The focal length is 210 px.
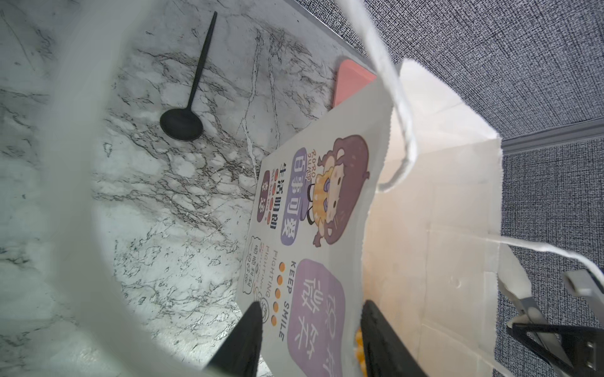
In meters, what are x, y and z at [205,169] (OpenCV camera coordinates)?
(-0.151, -0.032, 0.306)

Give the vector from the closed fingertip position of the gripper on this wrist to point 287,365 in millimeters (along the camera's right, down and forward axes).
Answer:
(-14, 52, 41)

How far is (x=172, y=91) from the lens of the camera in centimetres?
29.2

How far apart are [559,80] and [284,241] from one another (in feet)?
2.324

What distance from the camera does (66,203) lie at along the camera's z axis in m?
0.234

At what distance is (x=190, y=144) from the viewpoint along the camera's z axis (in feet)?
0.979

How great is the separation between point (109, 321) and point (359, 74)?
563 millimetres

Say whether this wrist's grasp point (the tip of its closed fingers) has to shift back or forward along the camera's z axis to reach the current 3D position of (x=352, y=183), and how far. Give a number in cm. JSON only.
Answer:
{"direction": "forward", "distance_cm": 1.8}

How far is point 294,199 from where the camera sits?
181 mm

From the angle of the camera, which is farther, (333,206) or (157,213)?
(157,213)

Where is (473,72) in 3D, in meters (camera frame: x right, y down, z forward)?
(0.380, -0.264, 0.487)

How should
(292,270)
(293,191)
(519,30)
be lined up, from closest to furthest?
1. (292,270)
2. (293,191)
3. (519,30)

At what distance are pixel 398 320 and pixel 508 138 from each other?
771 millimetres

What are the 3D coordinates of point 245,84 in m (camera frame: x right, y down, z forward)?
(-0.105, -0.166, 0.344)

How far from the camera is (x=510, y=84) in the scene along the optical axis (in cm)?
50.3

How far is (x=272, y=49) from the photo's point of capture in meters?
0.372

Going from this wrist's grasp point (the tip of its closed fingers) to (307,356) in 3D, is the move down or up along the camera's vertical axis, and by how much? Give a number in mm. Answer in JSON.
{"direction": "down", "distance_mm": 34}

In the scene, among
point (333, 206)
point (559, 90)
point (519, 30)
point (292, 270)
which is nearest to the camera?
point (333, 206)

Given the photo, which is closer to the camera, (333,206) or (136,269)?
(333,206)

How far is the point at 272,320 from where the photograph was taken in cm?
16.8

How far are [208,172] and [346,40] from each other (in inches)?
15.48

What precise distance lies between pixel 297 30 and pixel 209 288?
447mm

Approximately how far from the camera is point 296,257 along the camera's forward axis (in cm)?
15.5

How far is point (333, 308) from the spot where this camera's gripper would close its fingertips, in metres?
0.016

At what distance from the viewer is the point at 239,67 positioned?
341 mm

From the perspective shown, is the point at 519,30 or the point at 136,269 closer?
the point at 136,269

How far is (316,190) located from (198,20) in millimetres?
340
